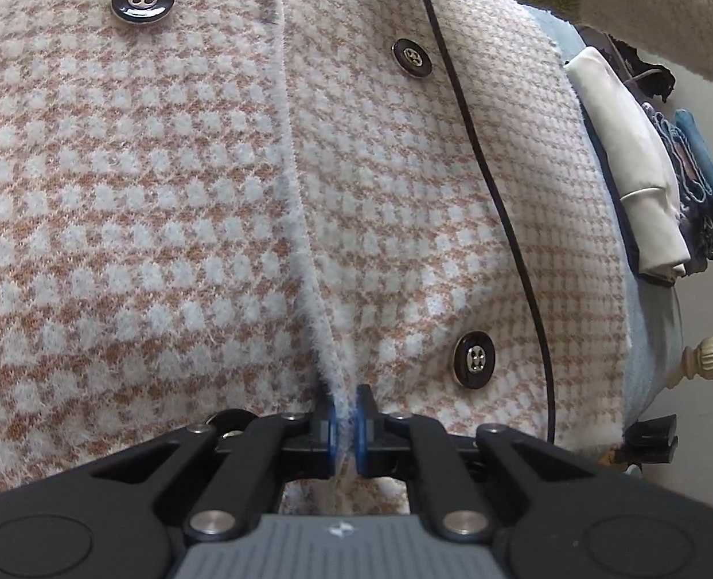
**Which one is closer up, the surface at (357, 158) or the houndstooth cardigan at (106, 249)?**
The houndstooth cardigan at (106, 249)

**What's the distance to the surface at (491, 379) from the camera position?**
0.211 m

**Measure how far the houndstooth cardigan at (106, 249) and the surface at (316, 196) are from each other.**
0.080 m

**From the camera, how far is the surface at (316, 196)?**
0.161 m

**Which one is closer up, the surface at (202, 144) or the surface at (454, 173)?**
The surface at (202, 144)

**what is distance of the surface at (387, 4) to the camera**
0.218 m

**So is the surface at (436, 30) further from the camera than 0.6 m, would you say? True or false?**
False

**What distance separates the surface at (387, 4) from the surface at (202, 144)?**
0.161 m

